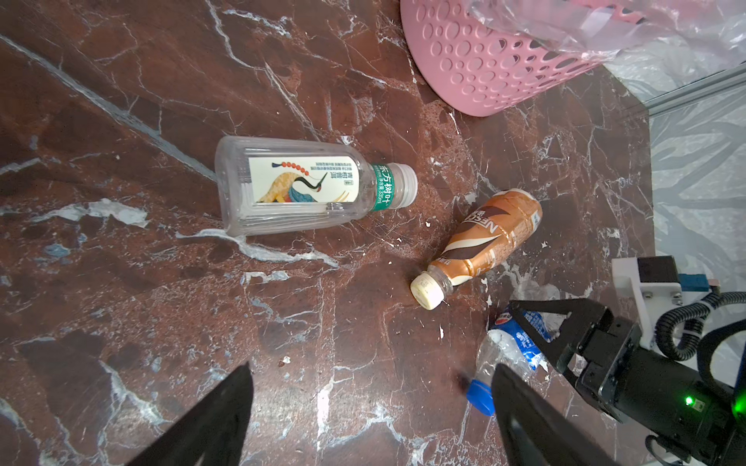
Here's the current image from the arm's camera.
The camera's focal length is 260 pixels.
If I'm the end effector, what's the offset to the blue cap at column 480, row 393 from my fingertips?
Right by 12.1 centimeters, down by 18.7 centimeters, forward by 11.9 centimeters

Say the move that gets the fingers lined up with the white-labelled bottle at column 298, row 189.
Left by 4.6 centimeters, up by 3.4 centimeters

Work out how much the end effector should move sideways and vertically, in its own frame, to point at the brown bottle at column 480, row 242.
Right by 11.2 centimeters, down by 3.9 centimeters

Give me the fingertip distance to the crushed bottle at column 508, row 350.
26.3 centimeters

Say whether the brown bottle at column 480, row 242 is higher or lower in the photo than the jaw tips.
Higher

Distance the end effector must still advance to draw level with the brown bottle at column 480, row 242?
17.0 centimeters

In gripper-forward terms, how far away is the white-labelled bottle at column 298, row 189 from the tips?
10.4 centimeters

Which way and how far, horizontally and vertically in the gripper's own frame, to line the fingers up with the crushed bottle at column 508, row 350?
Right by 15.6 centimeters, down by 15.5 centimeters

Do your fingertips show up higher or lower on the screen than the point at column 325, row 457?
Higher

